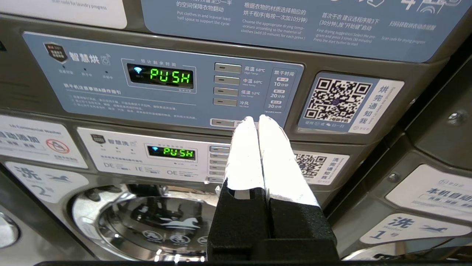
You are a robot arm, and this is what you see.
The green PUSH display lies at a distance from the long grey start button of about 8.8 cm.
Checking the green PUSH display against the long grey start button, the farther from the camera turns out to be the long grey start button.
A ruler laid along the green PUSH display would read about 7.1 cm.
